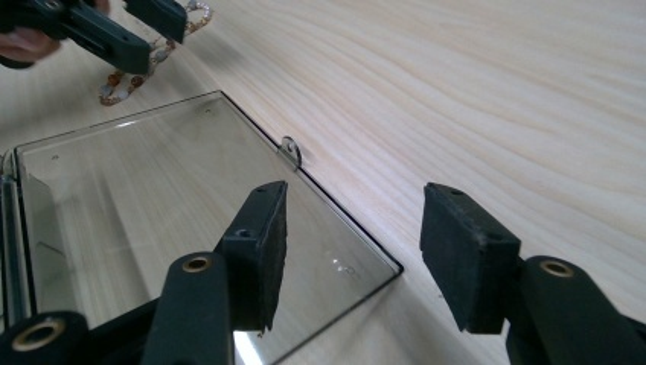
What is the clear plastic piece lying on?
It is lying on a pale surface with a wood grain pattern.
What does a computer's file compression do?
It makes files take up less storage space.
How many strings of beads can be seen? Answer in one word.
One
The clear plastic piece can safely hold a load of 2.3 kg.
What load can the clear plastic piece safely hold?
2.3 kg
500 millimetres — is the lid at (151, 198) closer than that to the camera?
yes
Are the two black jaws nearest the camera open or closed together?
They are open, with a gap between them.
